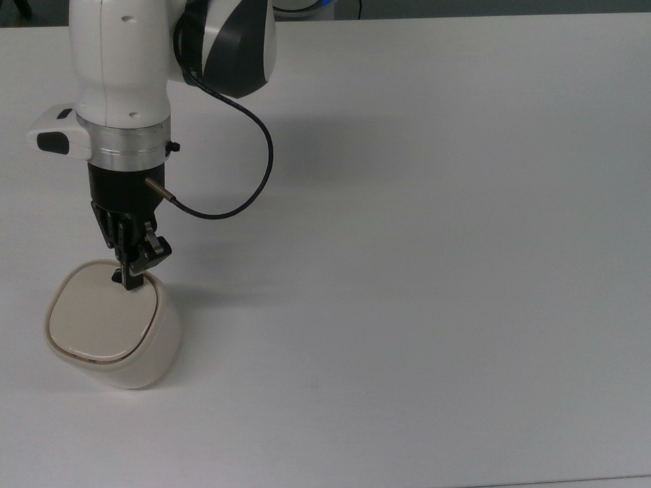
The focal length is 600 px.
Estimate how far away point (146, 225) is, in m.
0.644
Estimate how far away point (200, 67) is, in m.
0.605
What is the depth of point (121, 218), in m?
0.658
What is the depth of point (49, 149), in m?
0.583
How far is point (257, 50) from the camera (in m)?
0.599
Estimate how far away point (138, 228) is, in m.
0.638
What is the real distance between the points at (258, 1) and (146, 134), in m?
0.174
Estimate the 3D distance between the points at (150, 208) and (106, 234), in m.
0.103
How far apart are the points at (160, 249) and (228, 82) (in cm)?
19.0
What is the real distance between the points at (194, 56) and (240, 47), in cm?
4.8
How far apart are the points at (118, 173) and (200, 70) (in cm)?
13.2
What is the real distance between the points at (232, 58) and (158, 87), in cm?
8.1
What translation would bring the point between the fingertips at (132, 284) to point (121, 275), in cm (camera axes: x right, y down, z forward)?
-0.8, -1.1, -1.5
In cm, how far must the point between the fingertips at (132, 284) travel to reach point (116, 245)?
6.4
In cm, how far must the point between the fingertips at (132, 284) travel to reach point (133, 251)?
6.6
